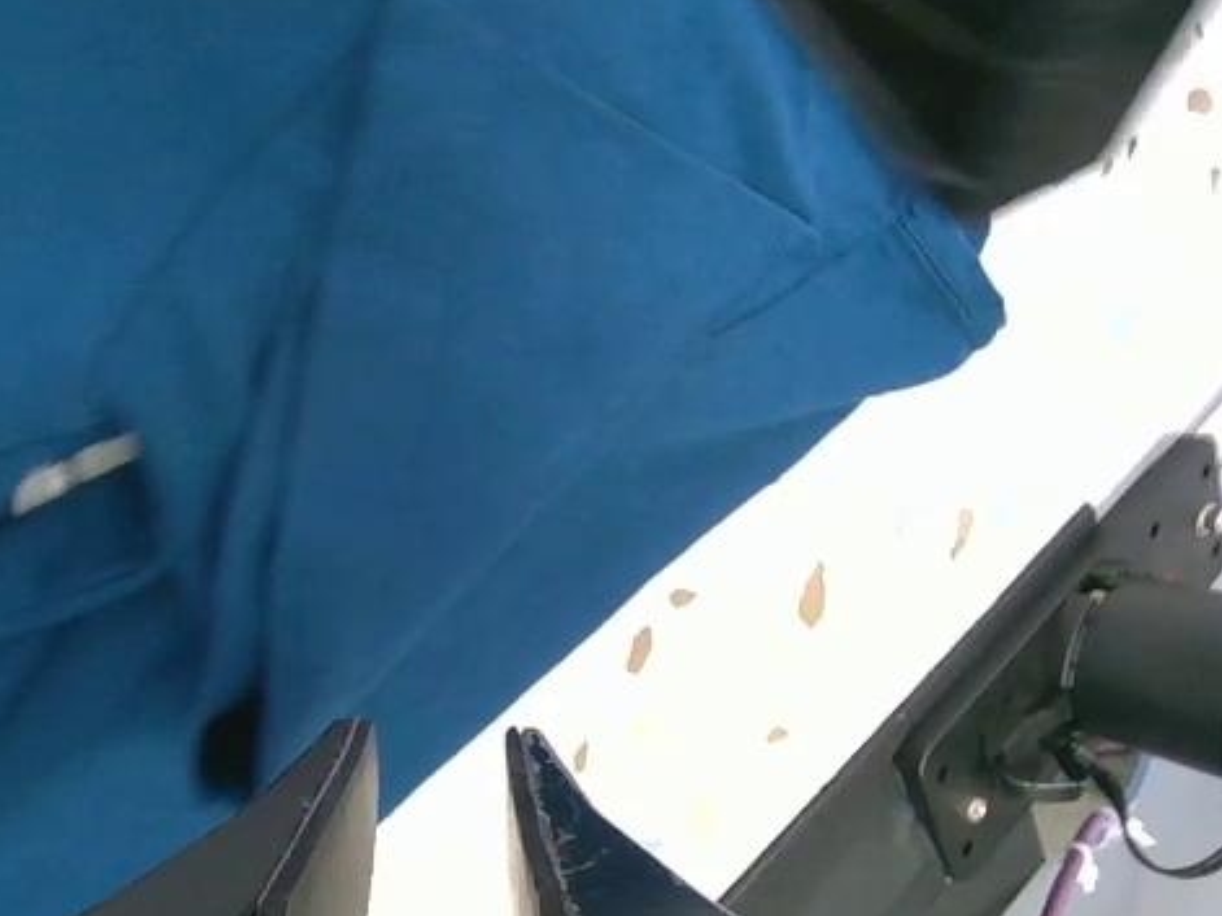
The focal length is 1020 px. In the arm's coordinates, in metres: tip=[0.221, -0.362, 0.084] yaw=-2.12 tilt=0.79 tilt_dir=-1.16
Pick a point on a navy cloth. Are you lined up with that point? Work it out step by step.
Navy cloth: at (463, 263)
Spot straight below the gripper: (274, 630)
Gap right in the image ≈ 0.042 m
Gap up in the image ≈ 0.074 m
Image right, in the arm's axes = (cos(yaw), sin(yaw)) = (cos(-2.12), sin(-2.12)) = (-0.522, -0.853)
Image up, in the arm's axes = (-sin(yaw), cos(yaw)) = (0.853, -0.522)
Move = gap right · image right + gap up · image up = 0.042 · (-0.522, -0.853) + 0.074 · (0.853, -0.522) = (0.041, -0.074) m
Goal = tip + move = (0.221, -0.362) + (0.041, -0.074) = (0.262, -0.436) m
Distance to move = √(0.041² + (-0.074)²) = 0.085 m
Lined up (within 0.02 m)? 0.085 ≥ 0.02, so no
